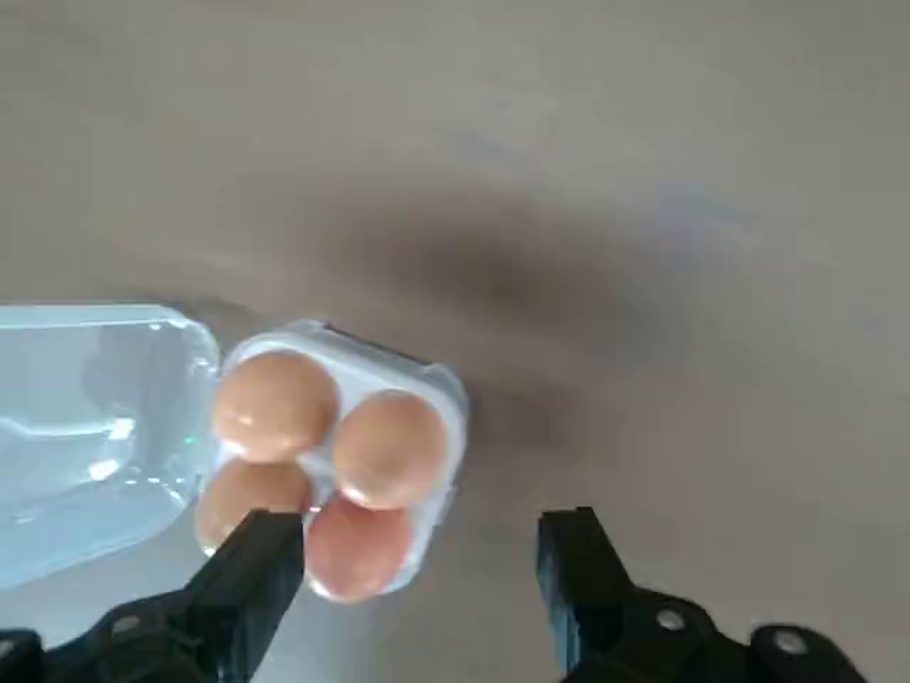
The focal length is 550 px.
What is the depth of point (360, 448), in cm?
21.2
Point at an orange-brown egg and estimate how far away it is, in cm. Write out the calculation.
Pixel: (390, 440)
Edge pixels: (389, 392), (389, 508)
Size in the image = 508 - 392 = 116 px
True size ≈ 4.5 cm
Depth = focal length · true size / size in the image = 550 · 4.5 / 116 = 21.3 cm
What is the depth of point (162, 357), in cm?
22.1
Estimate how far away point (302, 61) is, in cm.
21.8
